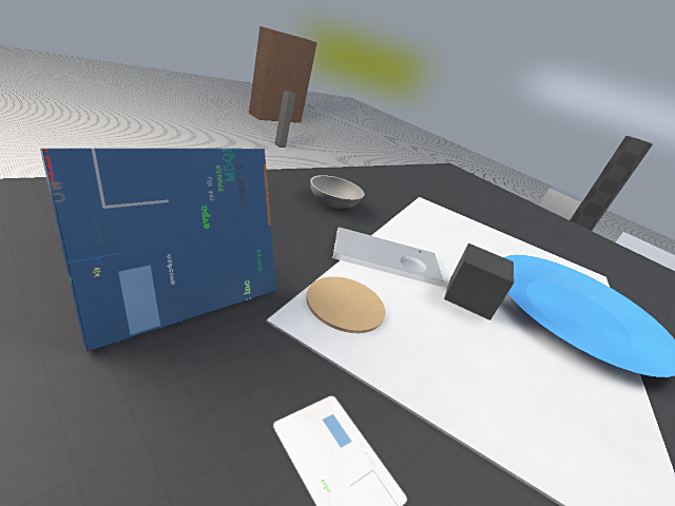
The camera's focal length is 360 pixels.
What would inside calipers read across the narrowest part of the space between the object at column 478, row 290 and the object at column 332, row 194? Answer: 18.8 centimeters
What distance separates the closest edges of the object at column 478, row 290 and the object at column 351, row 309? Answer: 9.0 centimeters
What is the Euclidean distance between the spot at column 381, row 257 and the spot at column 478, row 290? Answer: 12.3 centimeters
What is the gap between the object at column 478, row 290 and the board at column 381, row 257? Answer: 0.7 centimeters
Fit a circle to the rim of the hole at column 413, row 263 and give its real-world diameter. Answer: 3.7 centimeters
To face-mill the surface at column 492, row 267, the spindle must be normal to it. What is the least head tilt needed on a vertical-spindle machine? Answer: 1 degree
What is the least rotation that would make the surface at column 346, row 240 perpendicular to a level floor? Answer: 90 degrees
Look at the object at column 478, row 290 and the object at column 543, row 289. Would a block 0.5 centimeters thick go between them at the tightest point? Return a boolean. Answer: True
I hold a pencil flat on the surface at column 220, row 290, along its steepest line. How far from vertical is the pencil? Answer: 24 degrees
